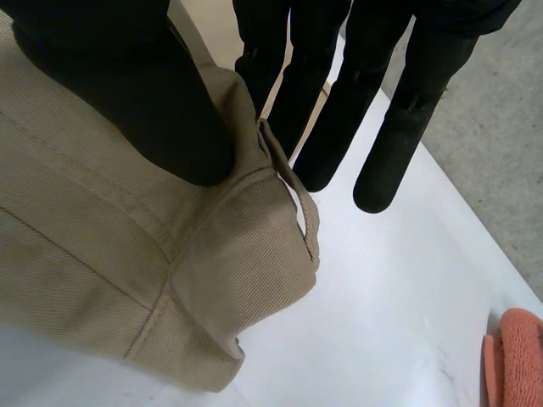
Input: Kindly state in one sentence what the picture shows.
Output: The picture shows black robotic fingers reaching over a khaki fabric item on a white surface, with part of a salmon-coloured cloth nearby.
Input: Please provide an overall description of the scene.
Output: Black gripper fingers are positioned over a khaki fabric item with visible seams, which rests on a white surface. A salmon-coloured, towel-like cloth is partly visible at the lower right. A grey floor can be seen beyond the edge of the white surface.
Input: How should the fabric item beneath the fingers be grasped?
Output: Gently pinch a raised fold.
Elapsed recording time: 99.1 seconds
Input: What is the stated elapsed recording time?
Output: 99.1 seconds
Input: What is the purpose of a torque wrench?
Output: A torque wrench is used to tighten a fastener to a specified torque.
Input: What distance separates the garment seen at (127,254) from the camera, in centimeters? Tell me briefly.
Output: Looks like 13.3 cm.
